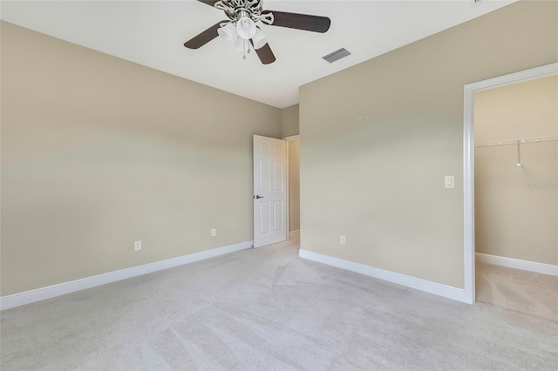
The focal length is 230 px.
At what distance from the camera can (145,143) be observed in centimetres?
304

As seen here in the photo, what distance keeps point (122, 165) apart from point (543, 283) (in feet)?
16.9

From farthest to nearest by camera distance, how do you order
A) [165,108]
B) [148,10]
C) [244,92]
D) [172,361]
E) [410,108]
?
[244,92], [165,108], [410,108], [148,10], [172,361]

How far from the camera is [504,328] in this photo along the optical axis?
1.83 metres

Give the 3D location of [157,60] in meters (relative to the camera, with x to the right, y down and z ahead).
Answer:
(-1.54, -1.58, 2.90)

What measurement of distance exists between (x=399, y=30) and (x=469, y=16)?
587 millimetres

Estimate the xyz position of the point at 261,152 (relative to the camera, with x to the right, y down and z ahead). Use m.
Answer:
(-0.32, -0.62, 4.33)

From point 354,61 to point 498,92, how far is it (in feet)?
7.05

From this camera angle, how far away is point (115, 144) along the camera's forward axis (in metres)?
2.81

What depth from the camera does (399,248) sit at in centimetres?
268

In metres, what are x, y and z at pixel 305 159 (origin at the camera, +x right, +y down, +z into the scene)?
(0.42, -0.41, 3.66)

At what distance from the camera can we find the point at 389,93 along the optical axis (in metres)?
2.75

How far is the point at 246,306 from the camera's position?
7.20 ft

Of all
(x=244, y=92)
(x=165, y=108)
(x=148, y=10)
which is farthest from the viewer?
(x=244, y=92)

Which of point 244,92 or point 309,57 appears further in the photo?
point 244,92

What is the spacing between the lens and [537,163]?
2967 millimetres

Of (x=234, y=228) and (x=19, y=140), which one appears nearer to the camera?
(x=19, y=140)

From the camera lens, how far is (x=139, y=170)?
3.00 m

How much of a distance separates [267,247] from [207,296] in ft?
6.22

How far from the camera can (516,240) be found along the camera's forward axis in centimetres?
311

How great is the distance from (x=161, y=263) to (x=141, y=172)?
4.15 ft

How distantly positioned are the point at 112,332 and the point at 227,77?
320 centimetres
